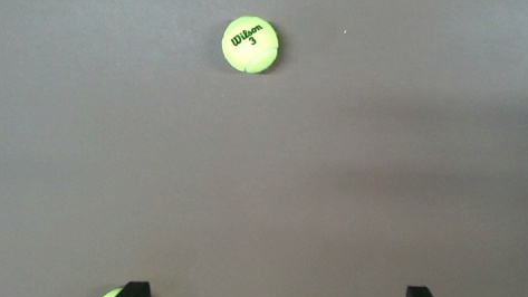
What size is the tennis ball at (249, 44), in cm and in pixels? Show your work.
Actual size ≈ 6.7 cm
Endpoints: (222, 44), (278, 44)
Size in pixels = 278 - 222 = 56 px
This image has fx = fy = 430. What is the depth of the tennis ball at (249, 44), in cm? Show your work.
Depth = focal length * actual size / size in pixels = 430 * 6.7 / 56 = 51.4 cm
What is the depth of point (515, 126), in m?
0.596
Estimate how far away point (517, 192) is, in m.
0.616
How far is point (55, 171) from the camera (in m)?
0.601
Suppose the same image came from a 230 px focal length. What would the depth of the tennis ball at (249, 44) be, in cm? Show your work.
Depth = focal length * actual size / size in pixels = 230 * 6.7 / 56 = 27.5 cm
